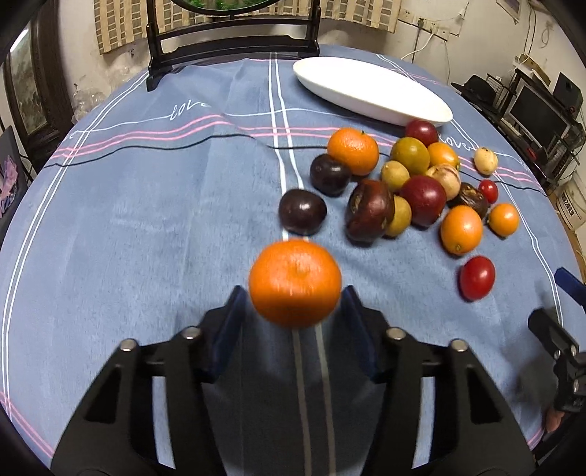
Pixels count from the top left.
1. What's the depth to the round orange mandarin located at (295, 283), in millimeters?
about 93 mm
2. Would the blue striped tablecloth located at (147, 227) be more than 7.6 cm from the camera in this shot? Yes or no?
yes
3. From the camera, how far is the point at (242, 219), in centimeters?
about 15.1 cm
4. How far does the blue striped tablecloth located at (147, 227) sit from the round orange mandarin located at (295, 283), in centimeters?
about 12.0 cm
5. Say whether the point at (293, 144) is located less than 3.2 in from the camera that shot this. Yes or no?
no
